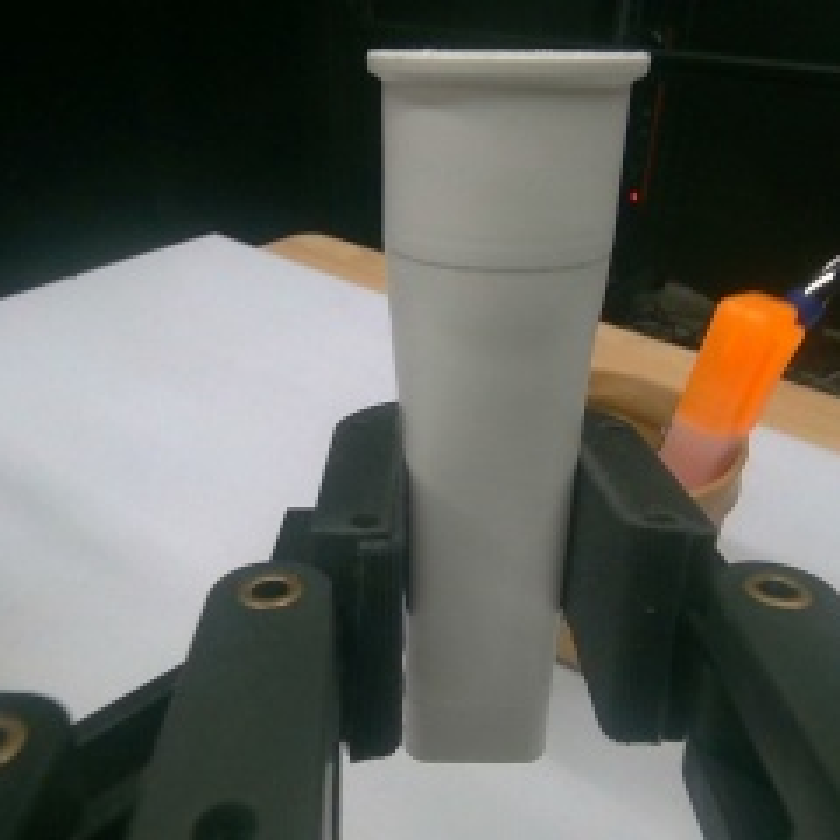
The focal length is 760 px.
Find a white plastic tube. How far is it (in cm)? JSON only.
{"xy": [505, 120], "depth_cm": 6.5}
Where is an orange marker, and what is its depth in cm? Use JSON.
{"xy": [750, 341], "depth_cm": 19.6}
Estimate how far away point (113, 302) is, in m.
0.491
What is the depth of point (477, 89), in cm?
6.4
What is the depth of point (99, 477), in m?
0.333
